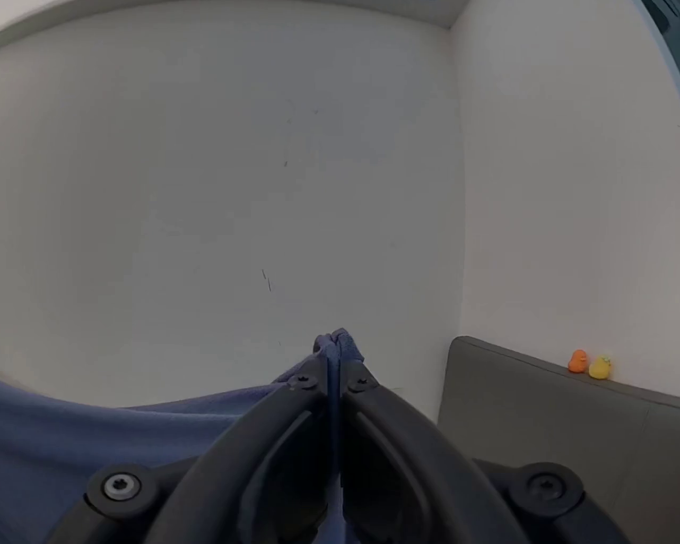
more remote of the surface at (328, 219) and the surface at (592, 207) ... The surface at (328, 219).
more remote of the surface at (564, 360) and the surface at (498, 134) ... The surface at (498, 134).
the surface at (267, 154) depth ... 36.9 inches.
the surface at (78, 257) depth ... 32.0 inches.
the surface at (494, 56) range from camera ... 30.4 inches.
